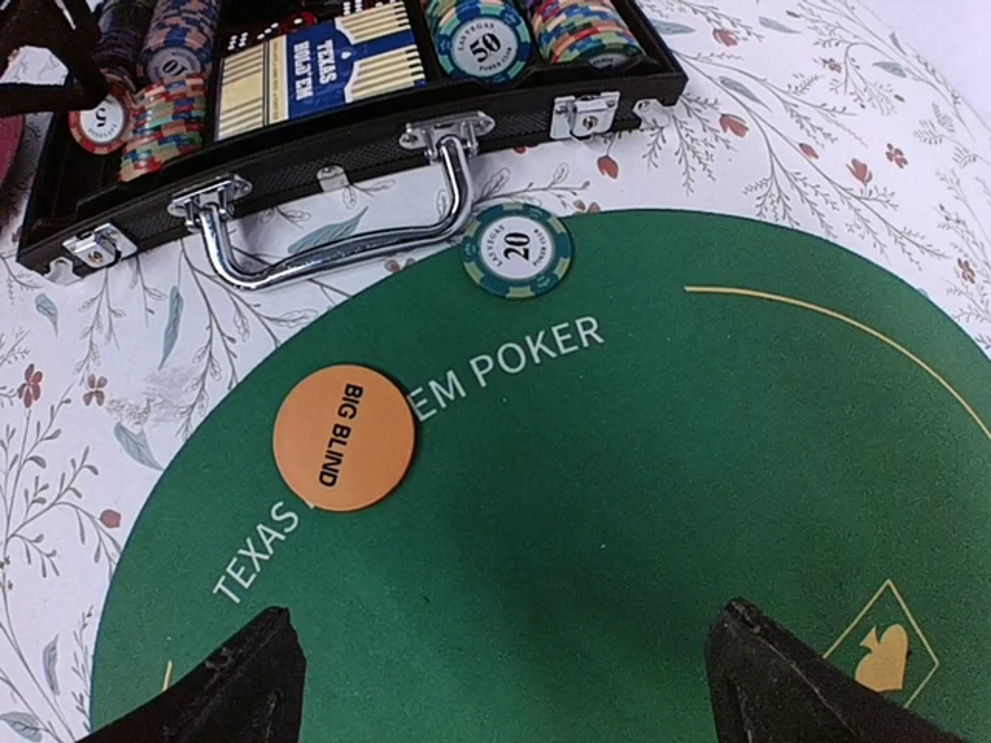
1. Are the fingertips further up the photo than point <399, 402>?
no
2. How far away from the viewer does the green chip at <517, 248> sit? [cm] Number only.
18.7
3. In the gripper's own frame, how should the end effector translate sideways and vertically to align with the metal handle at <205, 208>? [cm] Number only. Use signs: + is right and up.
[-11.1, +6.9]
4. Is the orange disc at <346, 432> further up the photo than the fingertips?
yes
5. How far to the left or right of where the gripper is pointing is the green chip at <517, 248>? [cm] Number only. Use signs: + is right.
+0.6
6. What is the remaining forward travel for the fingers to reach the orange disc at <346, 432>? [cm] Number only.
8.0
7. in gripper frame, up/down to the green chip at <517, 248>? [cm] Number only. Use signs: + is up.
+4.7
